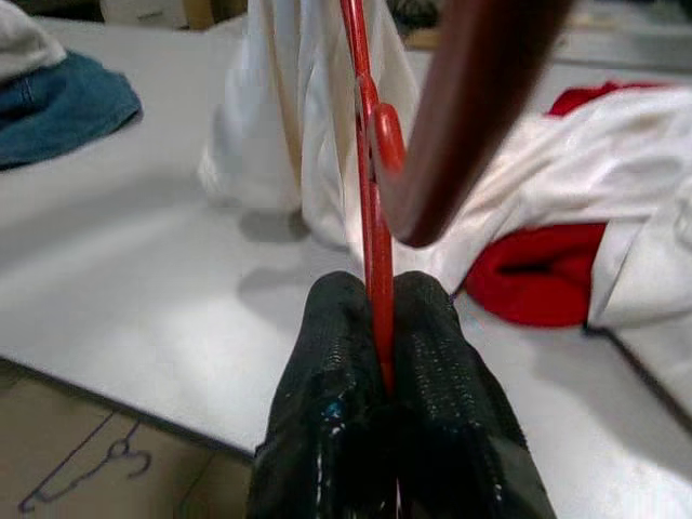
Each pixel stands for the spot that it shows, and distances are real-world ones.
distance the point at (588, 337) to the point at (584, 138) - 11.7 cm
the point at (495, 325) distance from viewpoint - 23.9 cm
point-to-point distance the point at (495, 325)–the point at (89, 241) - 27.2 cm
